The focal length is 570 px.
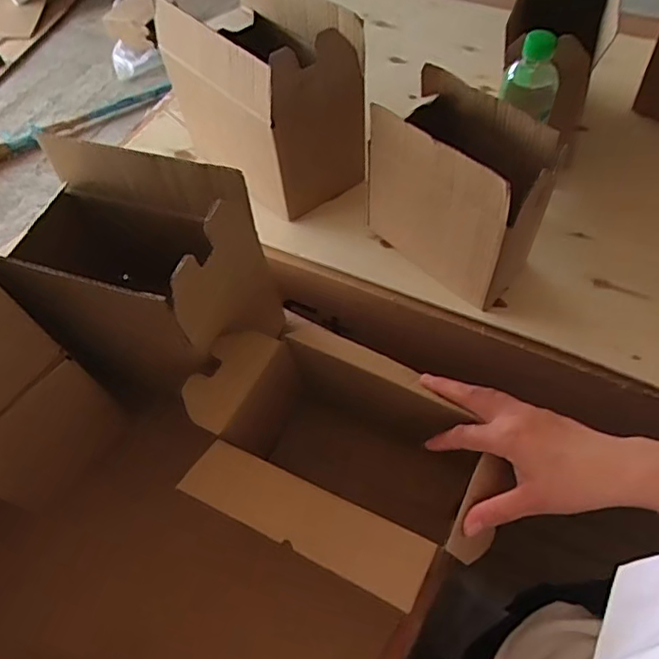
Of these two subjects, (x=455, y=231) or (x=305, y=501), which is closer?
(x=305, y=501)

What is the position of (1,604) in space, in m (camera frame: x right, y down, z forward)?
(-0.285, 0.238, 0.497)

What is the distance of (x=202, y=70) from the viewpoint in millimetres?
688

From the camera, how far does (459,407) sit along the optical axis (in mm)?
455

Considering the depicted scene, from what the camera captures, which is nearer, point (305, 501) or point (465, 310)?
point (305, 501)

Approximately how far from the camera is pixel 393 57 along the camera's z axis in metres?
0.998

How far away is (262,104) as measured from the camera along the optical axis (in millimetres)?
635

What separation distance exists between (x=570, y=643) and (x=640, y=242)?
20.14 inches

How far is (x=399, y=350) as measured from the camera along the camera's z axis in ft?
2.458

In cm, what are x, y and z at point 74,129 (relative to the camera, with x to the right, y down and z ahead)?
(-100.0, -78.4, 224.5)

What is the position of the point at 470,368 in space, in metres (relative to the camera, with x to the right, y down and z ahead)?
(0.173, 0.048, 0.704)

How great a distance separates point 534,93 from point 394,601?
579 mm

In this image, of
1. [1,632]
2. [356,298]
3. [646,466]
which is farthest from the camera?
[356,298]

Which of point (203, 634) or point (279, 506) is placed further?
point (203, 634)

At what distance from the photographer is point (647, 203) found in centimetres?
76.7

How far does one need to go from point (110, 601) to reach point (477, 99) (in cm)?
61.9

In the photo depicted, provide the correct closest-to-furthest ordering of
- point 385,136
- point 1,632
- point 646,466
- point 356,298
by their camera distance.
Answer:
1. point 646,466
2. point 1,632
3. point 385,136
4. point 356,298

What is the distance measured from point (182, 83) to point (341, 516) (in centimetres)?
60.4

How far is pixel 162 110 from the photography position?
0.951 m

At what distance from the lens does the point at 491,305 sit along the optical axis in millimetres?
658

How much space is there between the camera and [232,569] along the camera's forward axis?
551 millimetres

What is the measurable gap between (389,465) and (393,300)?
23.1 centimetres

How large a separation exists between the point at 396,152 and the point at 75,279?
358 mm
